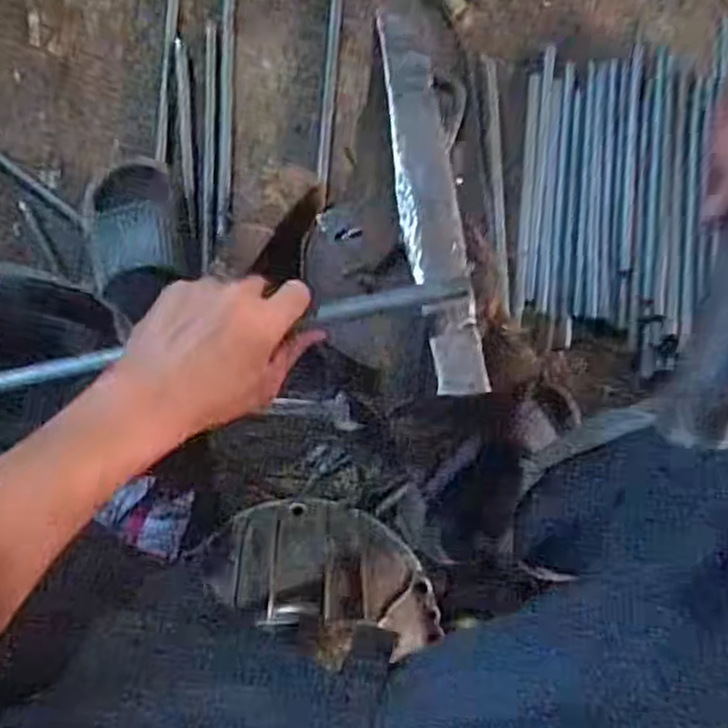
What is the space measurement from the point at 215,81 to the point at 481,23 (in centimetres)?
35.0

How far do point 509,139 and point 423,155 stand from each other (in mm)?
421

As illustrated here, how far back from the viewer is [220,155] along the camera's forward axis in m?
0.85

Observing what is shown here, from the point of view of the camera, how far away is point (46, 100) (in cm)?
83.3

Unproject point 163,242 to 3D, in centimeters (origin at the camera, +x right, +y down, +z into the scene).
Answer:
(-22.1, -13.4, 77.8)

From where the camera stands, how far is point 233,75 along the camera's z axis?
2.817ft

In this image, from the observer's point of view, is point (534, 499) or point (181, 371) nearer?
point (181, 371)

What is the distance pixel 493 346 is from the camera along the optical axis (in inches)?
32.18

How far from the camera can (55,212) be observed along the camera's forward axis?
2.673 ft

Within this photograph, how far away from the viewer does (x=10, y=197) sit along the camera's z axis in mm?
816

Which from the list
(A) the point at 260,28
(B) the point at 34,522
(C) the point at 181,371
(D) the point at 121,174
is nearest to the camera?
(B) the point at 34,522

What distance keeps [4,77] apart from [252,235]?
16.18 inches

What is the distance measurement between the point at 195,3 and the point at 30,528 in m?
0.74

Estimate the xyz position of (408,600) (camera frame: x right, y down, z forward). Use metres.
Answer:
(0.047, 0.250, 0.746)

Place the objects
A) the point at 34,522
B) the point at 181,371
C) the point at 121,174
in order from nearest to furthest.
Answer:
the point at 34,522, the point at 181,371, the point at 121,174

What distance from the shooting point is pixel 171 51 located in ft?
2.75

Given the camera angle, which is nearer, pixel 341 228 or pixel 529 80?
pixel 341 228

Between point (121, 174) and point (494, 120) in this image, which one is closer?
point (121, 174)

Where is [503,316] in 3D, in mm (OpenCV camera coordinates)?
(172, -59, 872)

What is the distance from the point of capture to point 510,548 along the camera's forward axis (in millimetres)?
653

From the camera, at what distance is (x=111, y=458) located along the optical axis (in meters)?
0.37

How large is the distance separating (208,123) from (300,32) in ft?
0.56

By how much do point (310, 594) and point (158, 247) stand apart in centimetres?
40.4
